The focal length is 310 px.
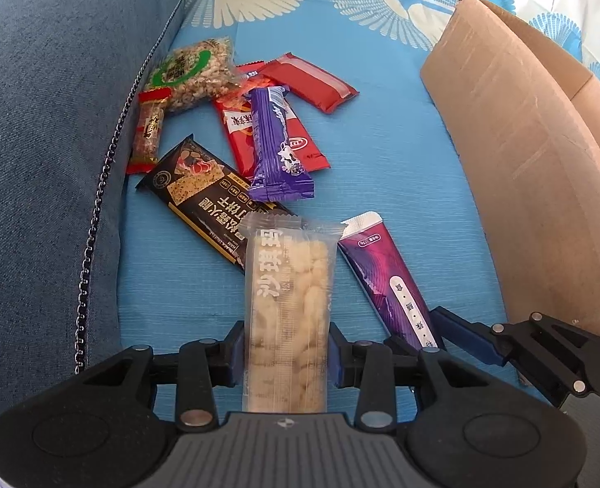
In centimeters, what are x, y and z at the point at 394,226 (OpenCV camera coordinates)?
(6.8, -1.3, 21.3)

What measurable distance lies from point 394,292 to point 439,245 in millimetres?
65

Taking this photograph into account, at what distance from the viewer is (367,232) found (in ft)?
0.643

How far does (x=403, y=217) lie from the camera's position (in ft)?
0.714

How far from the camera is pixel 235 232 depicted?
0.173 meters

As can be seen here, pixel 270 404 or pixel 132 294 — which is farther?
pixel 132 294

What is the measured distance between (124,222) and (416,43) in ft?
1.396

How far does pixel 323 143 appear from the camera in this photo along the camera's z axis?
0.766 ft

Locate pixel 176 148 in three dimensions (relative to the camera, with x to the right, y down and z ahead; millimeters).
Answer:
(-86, -68, 196)

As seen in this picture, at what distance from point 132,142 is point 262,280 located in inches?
6.42

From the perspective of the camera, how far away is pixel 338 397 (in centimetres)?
15.8

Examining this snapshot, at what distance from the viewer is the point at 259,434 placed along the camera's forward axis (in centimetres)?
5.4

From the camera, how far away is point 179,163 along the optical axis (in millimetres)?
190

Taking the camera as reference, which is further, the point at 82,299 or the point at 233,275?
the point at 233,275

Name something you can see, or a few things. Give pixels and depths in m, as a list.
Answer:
- pale rice bar (290, 308): 0.133 m

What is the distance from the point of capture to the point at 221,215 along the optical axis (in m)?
0.177

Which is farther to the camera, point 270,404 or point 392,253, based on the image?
point 392,253

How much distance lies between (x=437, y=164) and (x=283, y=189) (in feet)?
0.522
